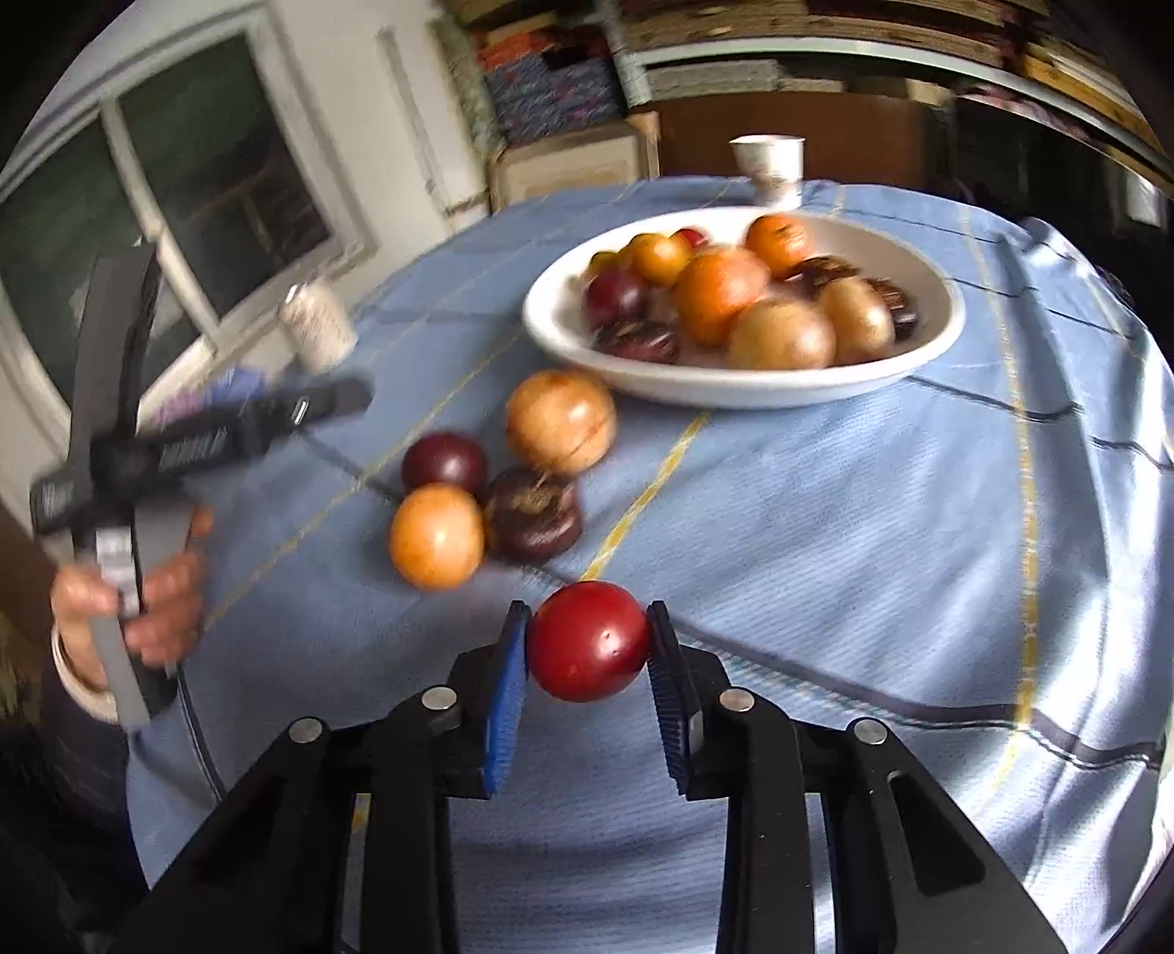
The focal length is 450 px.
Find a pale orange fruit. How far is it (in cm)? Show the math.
Location: (562, 420)
Opposite edges: (506, 423), (617, 423)
Apparent size = 617 - 506 = 111 px
Actual size: about 4.4 cm
Depth = focal length * actual size / apparent size = 450 * 4.4 / 111 = 17.8 cm
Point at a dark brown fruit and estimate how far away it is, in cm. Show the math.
Location: (533, 514)
Opposite edges: (484, 519), (581, 510)
Apparent size = sqrt((581 - 484)^2 + (519 - 510)^2) = 97 px
Actual size: about 3.6 cm
Depth = focal length * actual size / apparent size = 450 * 3.6 / 97 = 16.7 cm
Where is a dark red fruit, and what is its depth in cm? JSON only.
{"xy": [445, 463], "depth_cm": 18.1}
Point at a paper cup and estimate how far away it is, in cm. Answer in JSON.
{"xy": [767, 169], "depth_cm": 35.2}
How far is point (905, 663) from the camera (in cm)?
10.7
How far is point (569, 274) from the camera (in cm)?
28.2
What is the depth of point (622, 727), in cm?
12.2
